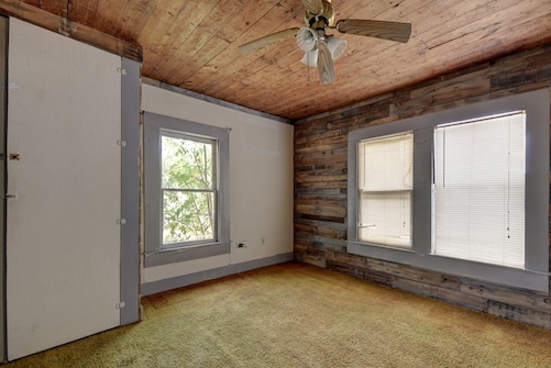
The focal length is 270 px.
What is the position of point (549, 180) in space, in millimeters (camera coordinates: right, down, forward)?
(2341, -20, 2217)

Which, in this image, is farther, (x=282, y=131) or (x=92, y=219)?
(x=282, y=131)

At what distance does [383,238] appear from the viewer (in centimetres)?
341

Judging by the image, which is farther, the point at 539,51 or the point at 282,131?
the point at 282,131

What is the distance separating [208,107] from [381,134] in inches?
90.7

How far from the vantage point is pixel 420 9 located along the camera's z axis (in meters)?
1.96

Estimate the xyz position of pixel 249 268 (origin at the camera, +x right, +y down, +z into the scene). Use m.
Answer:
(-0.39, 1.31, 4.01)

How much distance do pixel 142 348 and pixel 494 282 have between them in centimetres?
318

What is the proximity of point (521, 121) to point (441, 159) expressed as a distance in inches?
28.5

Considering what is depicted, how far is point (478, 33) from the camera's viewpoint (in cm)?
221

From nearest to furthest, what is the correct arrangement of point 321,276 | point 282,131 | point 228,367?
point 228,367 < point 321,276 < point 282,131

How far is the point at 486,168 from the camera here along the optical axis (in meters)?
2.61

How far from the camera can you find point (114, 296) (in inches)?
90.0

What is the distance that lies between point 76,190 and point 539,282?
3.95 metres

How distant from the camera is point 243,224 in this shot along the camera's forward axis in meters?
3.98

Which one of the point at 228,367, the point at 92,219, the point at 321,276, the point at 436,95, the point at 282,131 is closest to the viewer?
the point at 228,367

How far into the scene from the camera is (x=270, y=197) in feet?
14.2

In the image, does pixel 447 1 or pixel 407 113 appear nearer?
pixel 447 1

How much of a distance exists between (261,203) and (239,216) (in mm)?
452

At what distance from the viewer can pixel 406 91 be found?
10.7ft

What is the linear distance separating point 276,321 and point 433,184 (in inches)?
88.7

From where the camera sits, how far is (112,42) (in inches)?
94.9

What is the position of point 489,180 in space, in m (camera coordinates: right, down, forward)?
(2.12, -0.02, 2.58)
